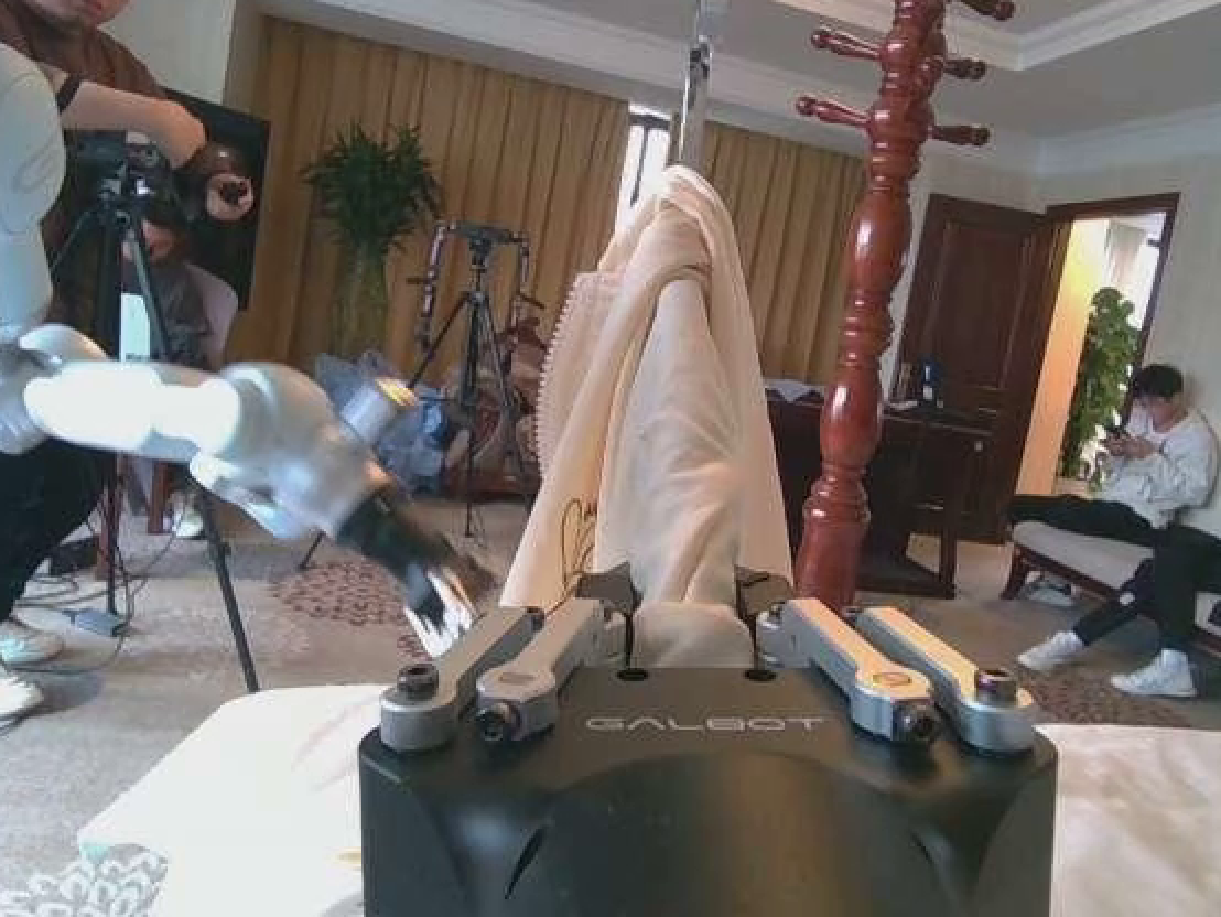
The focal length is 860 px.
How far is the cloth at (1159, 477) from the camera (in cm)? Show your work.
Real size ≈ 49.1 cm
Edges: (1144, 516), (1184, 418)
Size in the image = √((1184 − 1144)² + (516 − 418)²) = 106 px
Depth = focal length × real size ÷ size in the image = 860 × 49.1 ÷ 106 = 398.4 cm
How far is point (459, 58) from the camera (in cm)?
482.4
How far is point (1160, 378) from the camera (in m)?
3.880
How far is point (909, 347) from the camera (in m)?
5.050
